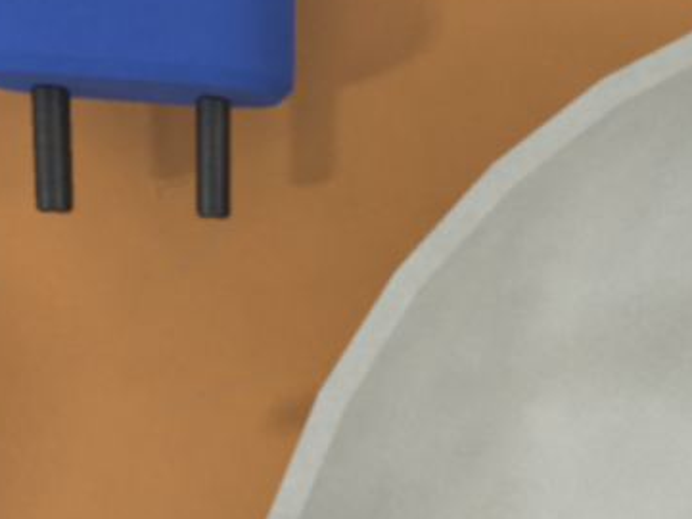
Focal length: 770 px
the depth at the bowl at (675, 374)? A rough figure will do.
As far as I can tell, the bowl at (675, 374) is 12 centimetres from the camera.
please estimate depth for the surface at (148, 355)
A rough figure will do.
The camera is separated from the surface at (148, 355) by 11 centimetres.
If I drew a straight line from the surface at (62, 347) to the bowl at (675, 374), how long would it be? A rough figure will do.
distance from the surface at (62, 347) to the bowl at (675, 374) is roughly 9 centimetres
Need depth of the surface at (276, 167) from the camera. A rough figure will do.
From where the picture was taken, the surface at (276, 167) is about 12 centimetres away.
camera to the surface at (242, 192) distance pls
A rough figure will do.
From where the picture was taken, the surface at (242, 192) is about 11 centimetres away.
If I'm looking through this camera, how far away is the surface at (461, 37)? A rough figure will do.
In this image, the depth of the surface at (461, 37) is roughly 12 centimetres.
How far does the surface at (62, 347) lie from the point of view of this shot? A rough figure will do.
The range from the camera to the surface at (62, 347) is 11 centimetres.
